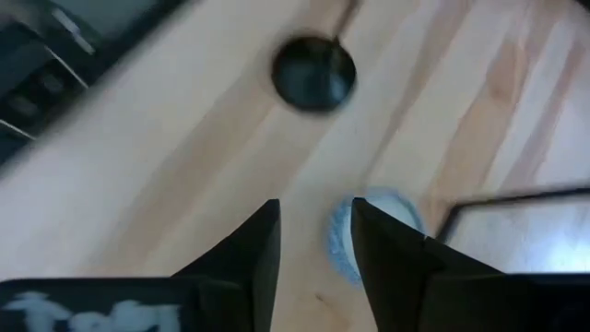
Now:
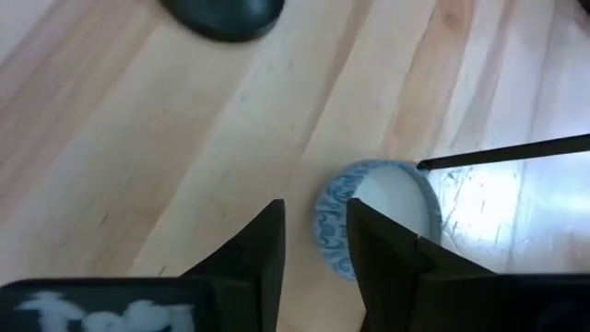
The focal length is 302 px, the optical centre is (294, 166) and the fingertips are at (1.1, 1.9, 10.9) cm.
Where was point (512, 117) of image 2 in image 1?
[566, 179]
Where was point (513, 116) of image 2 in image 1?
[567, 178]
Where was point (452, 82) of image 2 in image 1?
[495, 149]
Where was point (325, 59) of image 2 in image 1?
[383, 126]
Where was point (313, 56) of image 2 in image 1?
[374, 124]
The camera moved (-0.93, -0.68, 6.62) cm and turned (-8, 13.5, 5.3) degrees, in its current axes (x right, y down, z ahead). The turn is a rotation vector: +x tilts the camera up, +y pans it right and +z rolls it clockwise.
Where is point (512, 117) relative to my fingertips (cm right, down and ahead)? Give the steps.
Same point in image 1: (566, 179)
Lens distortion: small
With the camera's turn undone = (566, 179) rotated by (8, -13.5, -5.3) degrees = (458, 119)
Parallax in x = 458 − 512 = -54 px
Pixels from centre = 458 − 294 = 164 px
Depth = (focal length × move right − pixels from centre × move ahead) / parallax = (302 × (-0.93) − 164 × 6.62) / (-54) = (-280.86 − 1085.68) / (-54) = -1366.54 / (-54) = 25.3 cm
Right of the camera ≈ 18.5 cm
Down from the camera ≈ -4.2 cm
From the fingertips = (right, down, depth) − fingertips = (18.5, -4.2, 25.3) − (1.1, 1.9, 10.9) = (17.4, -6.1, 14.4) cm
Between the fingers? no
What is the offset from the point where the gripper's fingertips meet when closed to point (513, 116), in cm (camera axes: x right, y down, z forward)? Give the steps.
Same point in image 1: (567, 178)
Lens distortion: small
With the camera's turn undone = (567, 178) rotated by (8, -13.5, -5.3) degrees = (459, 118)
Parallax in x = 459 − 513 = -54 px
Pixels from centre = 459 − 294 = 165 px
Depth = (focal length × move right − pixels from centre × move ahead) / parallax = (302 × (-0.93) − 165 × 6.62) / (-54) = (-280.86 − 1092.3) / (-54) = -1373.16 / (-54) = 25.4 cm
Right of the camera ≈ 18.7 cm
Down from the camera ≈ -4.2 cm
From the fingertips = (right, down, depth) − fingertips = (18.7, -4.2, 25.4) − (1.1, 1.9, 10.9) = (17.6, -6.1, 14.5) cm
Between the fingers? no
